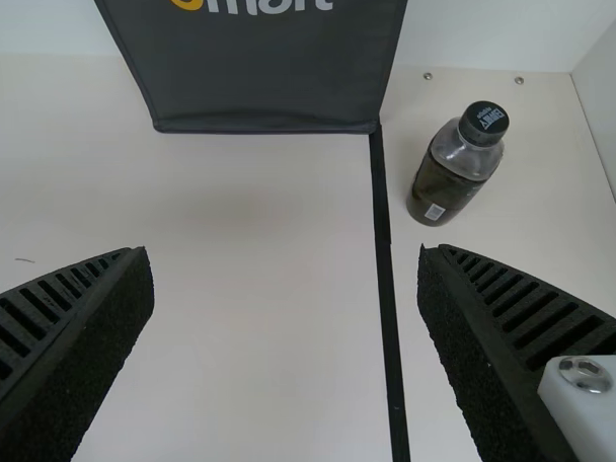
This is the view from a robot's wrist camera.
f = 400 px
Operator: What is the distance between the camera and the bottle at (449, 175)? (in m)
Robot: 0.384 m
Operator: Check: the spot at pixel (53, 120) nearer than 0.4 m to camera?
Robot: No
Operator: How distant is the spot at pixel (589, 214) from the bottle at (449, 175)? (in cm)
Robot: 25.3 cm
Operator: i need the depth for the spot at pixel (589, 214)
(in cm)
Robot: 49.9 cm
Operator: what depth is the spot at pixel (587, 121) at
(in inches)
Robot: 22.3 in
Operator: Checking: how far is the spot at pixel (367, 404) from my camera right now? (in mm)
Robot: 396 mm
